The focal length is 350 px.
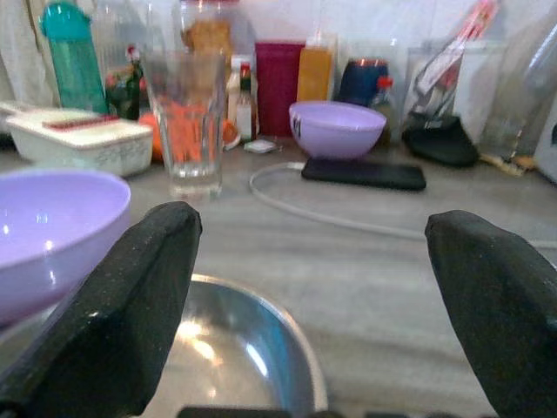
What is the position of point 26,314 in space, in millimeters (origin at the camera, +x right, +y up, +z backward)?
(-129, -57, -180)

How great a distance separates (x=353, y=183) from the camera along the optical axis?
0.425 metres

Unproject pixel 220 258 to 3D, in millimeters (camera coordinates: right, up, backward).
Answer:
(-46, -43, -275)

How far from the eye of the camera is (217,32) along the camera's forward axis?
56.7cm

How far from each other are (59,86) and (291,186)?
45.2 cm

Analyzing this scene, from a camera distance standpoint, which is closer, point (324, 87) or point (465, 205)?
point (465, 205)

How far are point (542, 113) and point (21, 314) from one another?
2.067ft

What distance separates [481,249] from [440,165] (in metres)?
0.464

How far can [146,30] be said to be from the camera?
67.7 centimetres

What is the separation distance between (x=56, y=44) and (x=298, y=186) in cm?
45.4

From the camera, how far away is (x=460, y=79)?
0.505 metres

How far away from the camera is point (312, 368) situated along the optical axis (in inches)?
5.92

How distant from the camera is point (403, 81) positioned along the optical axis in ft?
1.826

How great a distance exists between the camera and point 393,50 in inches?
22.25

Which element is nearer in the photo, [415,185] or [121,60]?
[415,185]

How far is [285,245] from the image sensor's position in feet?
0.974

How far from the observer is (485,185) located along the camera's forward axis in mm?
434

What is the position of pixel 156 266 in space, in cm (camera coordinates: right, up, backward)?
(-2.4, -1.2, -6.9)

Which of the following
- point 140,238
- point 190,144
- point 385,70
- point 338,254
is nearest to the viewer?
point 140,238

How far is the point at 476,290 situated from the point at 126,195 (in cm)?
21.4

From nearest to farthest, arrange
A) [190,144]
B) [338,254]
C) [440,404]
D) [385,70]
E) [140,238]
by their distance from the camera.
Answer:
1. [140,238]
2. [440,404]
3. [338,254]
4. [190,144]
5. [385,70]

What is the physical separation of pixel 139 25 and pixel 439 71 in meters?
0.543

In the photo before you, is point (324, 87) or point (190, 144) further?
point (324, 87)
